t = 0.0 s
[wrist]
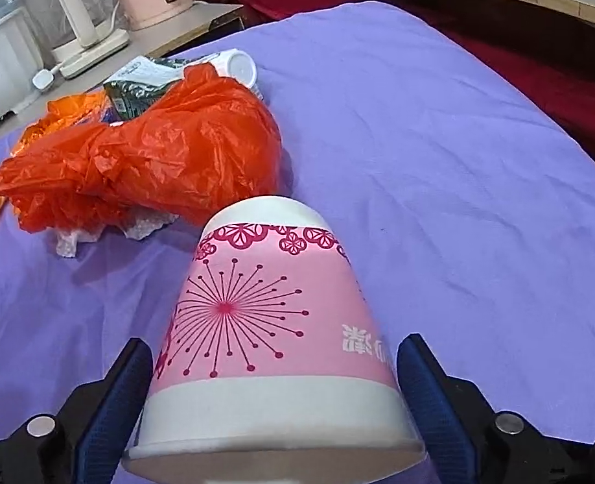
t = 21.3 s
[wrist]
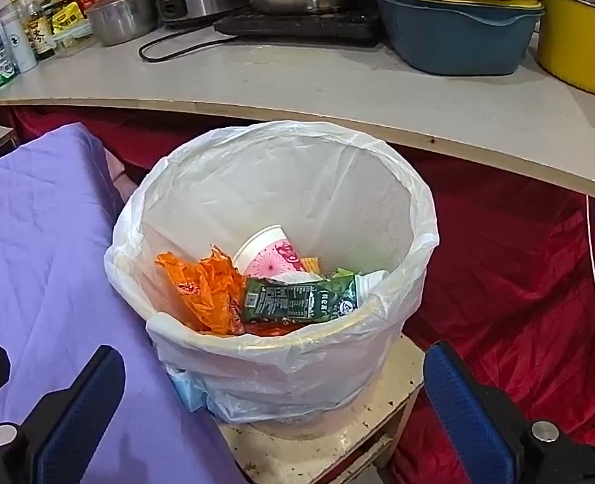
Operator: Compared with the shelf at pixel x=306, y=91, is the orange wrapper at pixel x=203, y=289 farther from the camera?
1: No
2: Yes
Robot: 1
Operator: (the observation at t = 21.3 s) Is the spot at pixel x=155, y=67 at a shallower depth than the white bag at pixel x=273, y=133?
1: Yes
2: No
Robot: 2
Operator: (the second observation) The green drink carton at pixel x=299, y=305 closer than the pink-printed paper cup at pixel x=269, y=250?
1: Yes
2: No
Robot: 1
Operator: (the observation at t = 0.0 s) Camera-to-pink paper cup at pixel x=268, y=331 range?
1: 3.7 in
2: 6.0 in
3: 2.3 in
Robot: 1
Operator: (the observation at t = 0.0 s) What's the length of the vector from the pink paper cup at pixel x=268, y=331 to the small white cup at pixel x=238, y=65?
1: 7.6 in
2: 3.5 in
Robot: 1
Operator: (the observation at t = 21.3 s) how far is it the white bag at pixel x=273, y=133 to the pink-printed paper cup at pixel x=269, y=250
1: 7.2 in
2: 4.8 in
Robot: 2
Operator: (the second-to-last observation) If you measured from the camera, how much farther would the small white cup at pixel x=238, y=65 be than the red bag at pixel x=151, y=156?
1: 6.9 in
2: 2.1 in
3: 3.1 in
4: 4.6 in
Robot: 3
